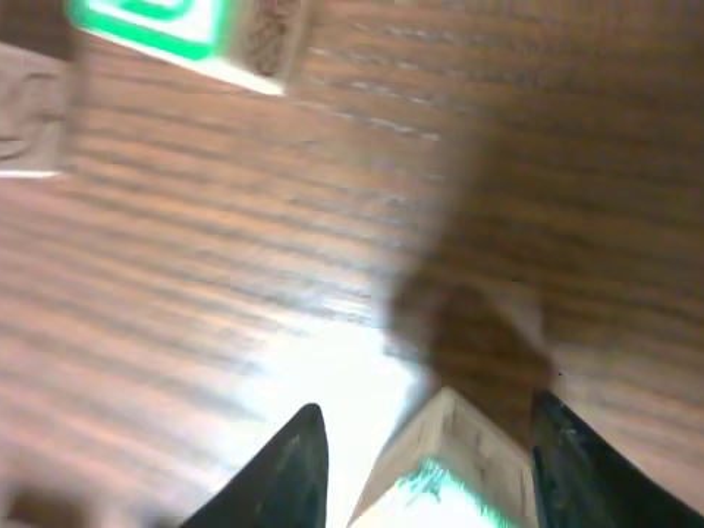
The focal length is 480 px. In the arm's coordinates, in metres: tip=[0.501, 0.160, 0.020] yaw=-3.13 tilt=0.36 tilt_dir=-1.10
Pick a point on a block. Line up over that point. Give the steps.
Block: pixel (445, 468)
Where the gripper would land: (415, 427)
Error right in the picture ≈ 0.007 m
Error up in the picture ≈ -0.004 m
Picture right, in the arm's axes = (cos(yaw), sin(yaw)) = (cos(-3.13), sin(-3.13)) = (-1.000, -0.012)
Picture up, in the arm's axes = (-sin(yaw), cos(yaw)) = (0.012, -1.000)
Move = error right · picture right + error up · picture up = 0.007 · (-1.000, -0.012) + (-0.004) · (0.012, -1.000) = (-0.007, 0.004) m
Target = tip + move = (0.501, 0.160) + (-0.007, 0.004) = (0.494, 0.164) m
Distance to move = √((-0.007)² + 0.004²) = 0.008 m
Lined up before moving (within 0.02 m)? 0.008 < 0.02, so yes
